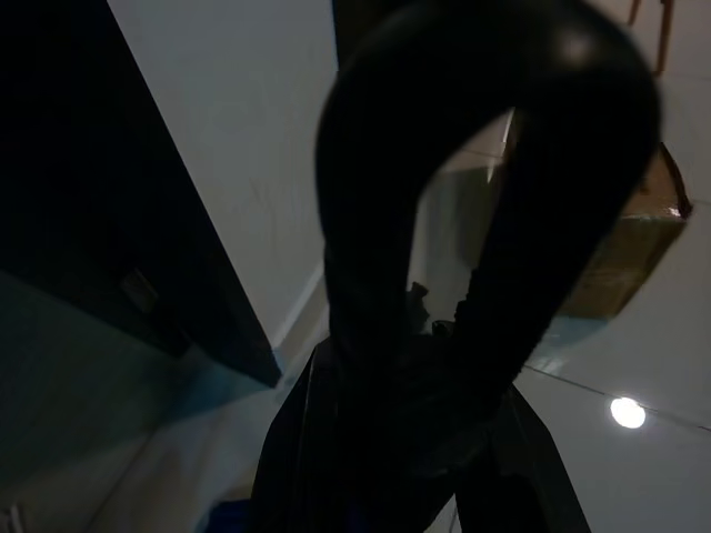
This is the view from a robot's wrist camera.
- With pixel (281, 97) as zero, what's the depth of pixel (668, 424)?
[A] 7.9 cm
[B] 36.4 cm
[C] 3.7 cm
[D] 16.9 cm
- D
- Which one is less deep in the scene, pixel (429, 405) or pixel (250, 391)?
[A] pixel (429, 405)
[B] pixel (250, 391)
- A
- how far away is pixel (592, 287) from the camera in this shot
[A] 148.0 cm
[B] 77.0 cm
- B
